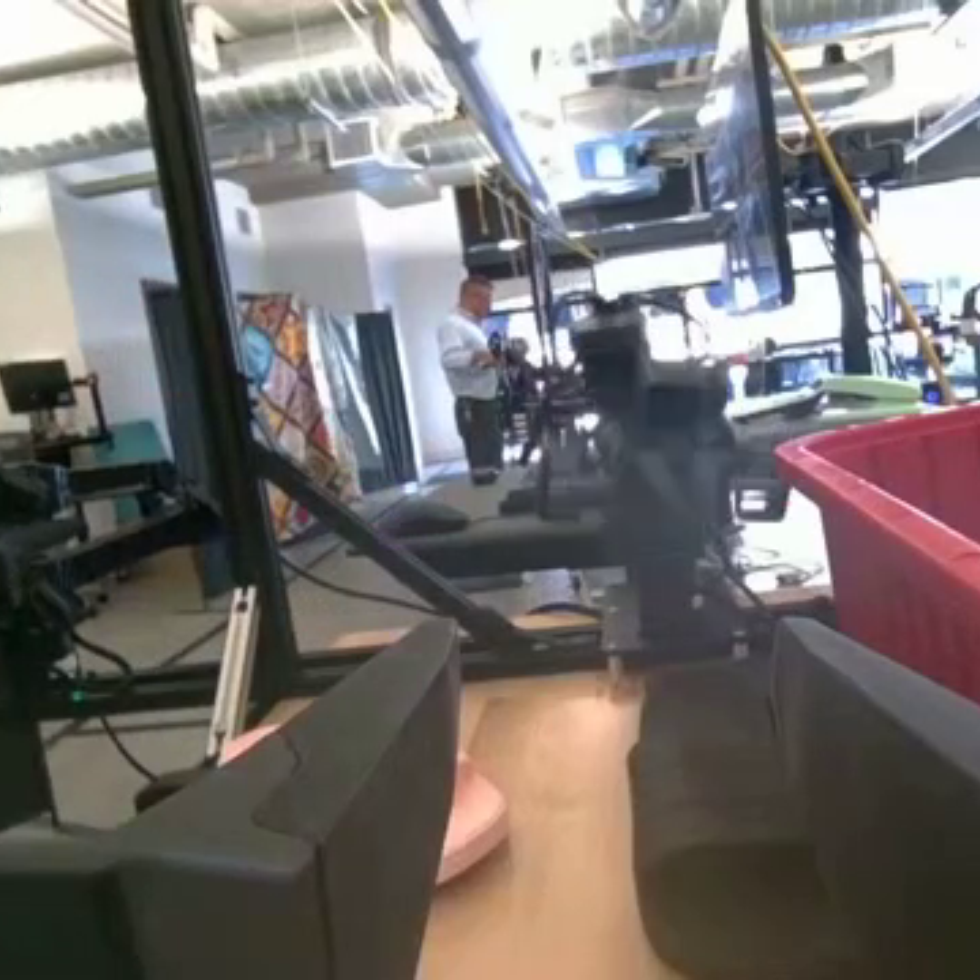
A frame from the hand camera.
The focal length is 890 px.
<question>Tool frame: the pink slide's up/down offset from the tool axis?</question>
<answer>Down: 30.3cm</answer>
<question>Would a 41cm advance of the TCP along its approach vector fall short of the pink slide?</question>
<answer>No</answer>
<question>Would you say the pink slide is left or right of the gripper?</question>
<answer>Left</answer>
